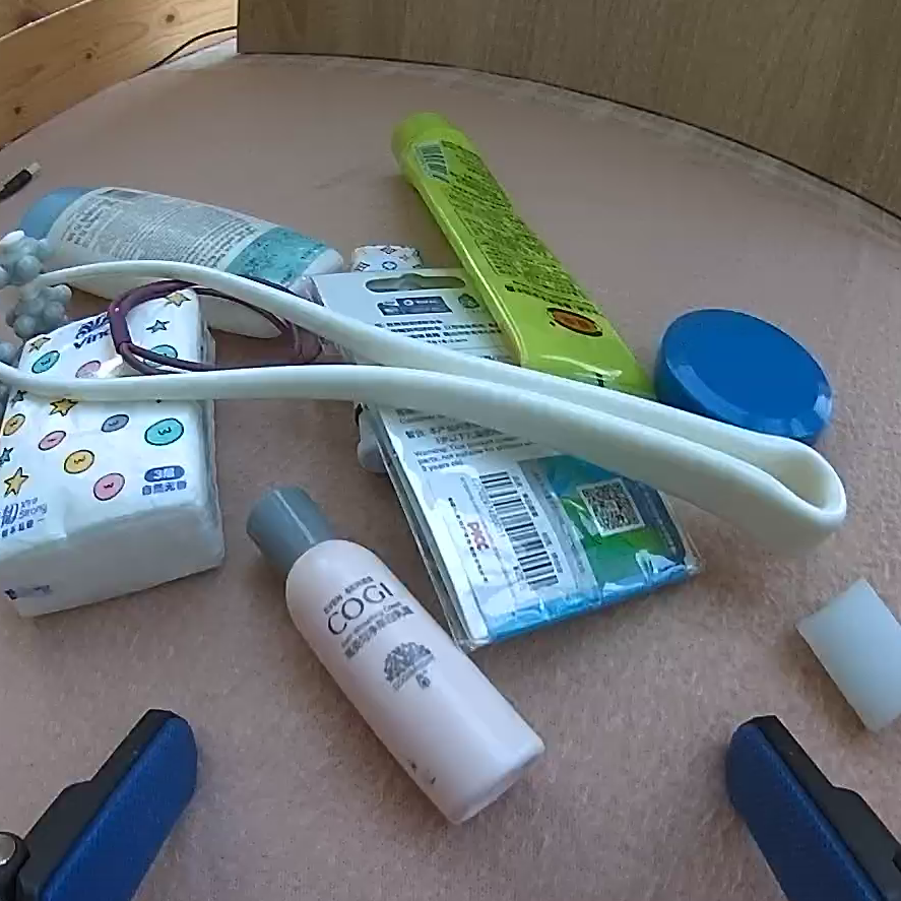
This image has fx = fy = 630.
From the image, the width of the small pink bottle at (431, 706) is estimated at 0.019 m.
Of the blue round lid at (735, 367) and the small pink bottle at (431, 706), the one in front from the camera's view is the small pink bottle.
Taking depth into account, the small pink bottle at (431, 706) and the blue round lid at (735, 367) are 0.114 m apart.
